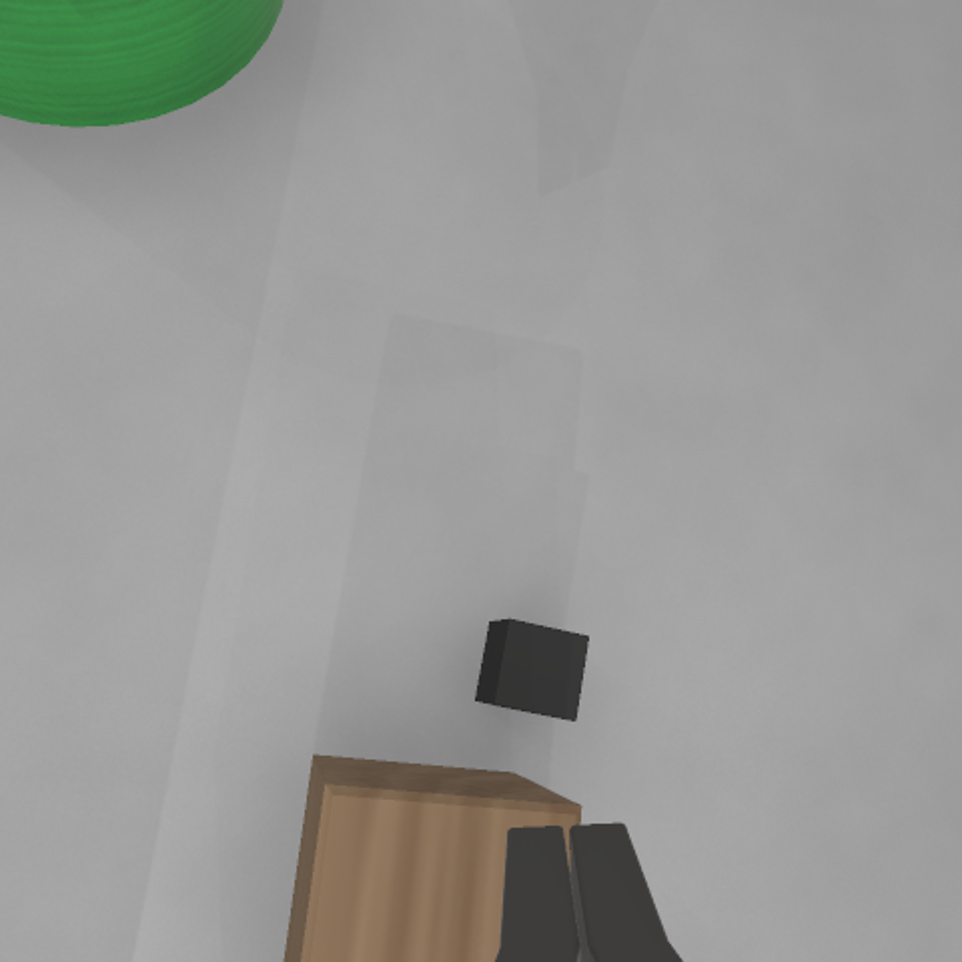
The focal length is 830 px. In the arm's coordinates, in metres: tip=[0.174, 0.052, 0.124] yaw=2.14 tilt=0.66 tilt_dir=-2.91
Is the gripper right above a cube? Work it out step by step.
Cube: at (532, 668)
Where the gripper would land if lowered straight down: (514, 832)
Gap right in the picture ~ 0.014 m
Gap up in the picture ~ 0.028 m
Picture right, in the arm's axes = (cos(yaw), sin(yaw)) = (cos(2.14), sin(2.14)) = (-0.539, 0.842)
Picture up, in the arm's axes = (-sin(yaw), cos(yaw)) = (-0.842, -0.539)
Move = gap right * picture right + gap up * picture up = 0.014 * (-0.539, 0.842) + 0.028 * (-0.842, -0.539) = (-0.031, -0.003) m
New position = tip + move = (0.174, 0.052) + (-0.031, -0.003) = (0.143, 0.049) m
Distance to move = sqrt((-0.031)**2 + (-0.003)**2) = 0.031 m
Lined up (within 0.02 m)? 0.031 >= 0.02, so no
